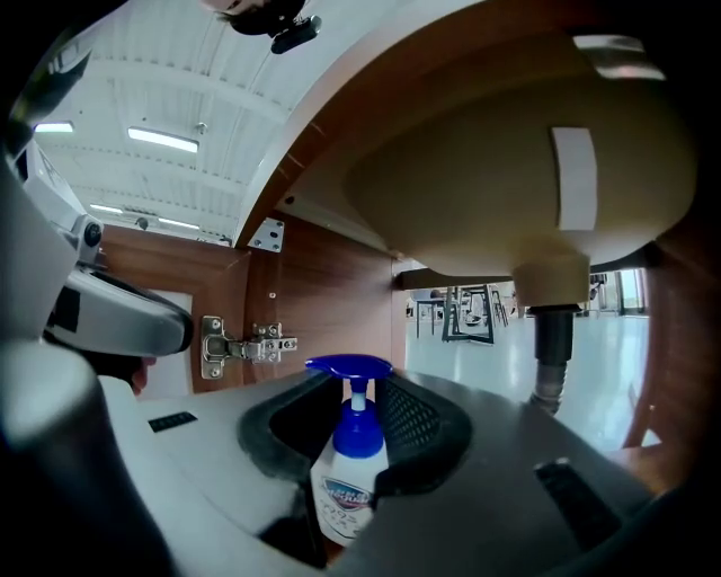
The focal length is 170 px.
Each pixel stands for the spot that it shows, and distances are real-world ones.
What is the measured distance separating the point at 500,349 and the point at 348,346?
1.423 m

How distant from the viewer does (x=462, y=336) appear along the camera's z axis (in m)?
1.483

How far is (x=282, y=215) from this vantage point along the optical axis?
0.216m

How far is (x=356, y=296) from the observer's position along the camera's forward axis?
31.0cm

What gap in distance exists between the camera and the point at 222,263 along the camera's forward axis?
147 millimetres

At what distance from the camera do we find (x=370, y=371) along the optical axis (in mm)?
91

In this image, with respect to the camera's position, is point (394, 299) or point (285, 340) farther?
point (394, 299)

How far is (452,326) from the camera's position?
1.804m

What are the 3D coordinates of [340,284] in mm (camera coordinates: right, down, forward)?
(-35, -4, 285)

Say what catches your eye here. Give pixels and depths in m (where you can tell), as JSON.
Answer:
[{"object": "hinge", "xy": [243, 345], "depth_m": 0.144}, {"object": "pump bottle", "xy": [352, 458]}, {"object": "drain pipe", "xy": [551, 337]}]

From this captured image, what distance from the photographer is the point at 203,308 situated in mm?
131

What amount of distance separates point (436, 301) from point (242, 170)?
366.8 cm

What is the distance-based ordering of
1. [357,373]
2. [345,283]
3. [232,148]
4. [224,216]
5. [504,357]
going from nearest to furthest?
[357,373], [345,283], [504,357], [232,148], [224,216]

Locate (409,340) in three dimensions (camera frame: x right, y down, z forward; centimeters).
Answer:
(47.2, 53.4, 160.0)

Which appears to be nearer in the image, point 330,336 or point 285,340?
point 285,340

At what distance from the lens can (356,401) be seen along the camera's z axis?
9.2cm

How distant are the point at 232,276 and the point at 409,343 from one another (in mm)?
1582

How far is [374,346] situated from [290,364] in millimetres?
180
